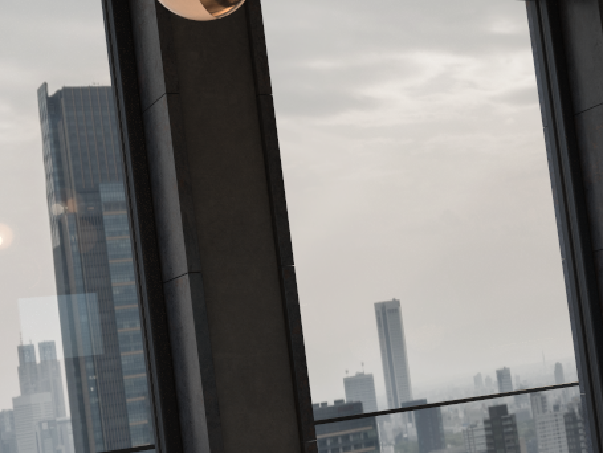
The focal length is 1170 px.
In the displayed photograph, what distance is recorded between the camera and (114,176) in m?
4.13

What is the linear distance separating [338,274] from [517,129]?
109cm

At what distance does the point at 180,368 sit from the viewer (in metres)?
3.97

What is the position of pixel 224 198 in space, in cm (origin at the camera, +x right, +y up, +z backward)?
(-25, 9, -399)

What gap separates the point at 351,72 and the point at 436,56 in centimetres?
41

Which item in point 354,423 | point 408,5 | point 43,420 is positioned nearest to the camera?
point 43,420

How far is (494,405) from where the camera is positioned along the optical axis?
462 cm

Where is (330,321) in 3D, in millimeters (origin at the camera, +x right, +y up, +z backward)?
(110, -355, -4379)

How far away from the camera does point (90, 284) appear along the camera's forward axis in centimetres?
402

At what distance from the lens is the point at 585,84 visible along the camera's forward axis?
493 cm

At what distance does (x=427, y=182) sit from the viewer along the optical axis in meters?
4.67

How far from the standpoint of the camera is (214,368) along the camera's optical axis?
3833 millimetres

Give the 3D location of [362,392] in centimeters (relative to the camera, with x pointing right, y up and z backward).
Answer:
(23, -63, -438)

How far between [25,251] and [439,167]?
1.67 meters

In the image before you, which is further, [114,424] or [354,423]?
[354,423]

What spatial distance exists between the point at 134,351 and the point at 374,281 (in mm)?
979

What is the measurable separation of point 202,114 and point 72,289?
727 mm

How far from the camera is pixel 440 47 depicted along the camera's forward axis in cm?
482

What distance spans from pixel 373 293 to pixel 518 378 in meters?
0.74

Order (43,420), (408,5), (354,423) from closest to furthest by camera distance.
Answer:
(43,420)
(354,423)
(408,5)

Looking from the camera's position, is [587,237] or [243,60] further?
[587,237]

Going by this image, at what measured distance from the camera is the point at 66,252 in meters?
4.01
